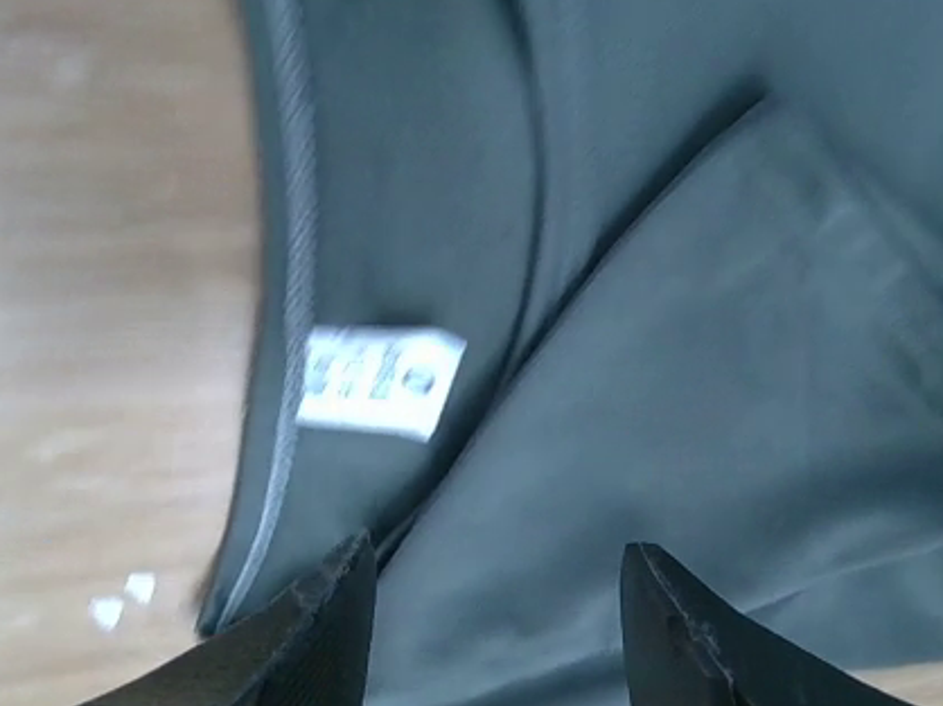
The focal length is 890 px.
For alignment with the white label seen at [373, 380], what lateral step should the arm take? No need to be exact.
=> Something like 3cm left.
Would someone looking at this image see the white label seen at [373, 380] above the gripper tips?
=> Yes.
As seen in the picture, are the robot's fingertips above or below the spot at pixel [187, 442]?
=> In the picture, the robot's fingertips are below the spot at pixel [187, 442].
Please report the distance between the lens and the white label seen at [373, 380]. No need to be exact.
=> The camera is 19cm from the white label seen at [373, 380].
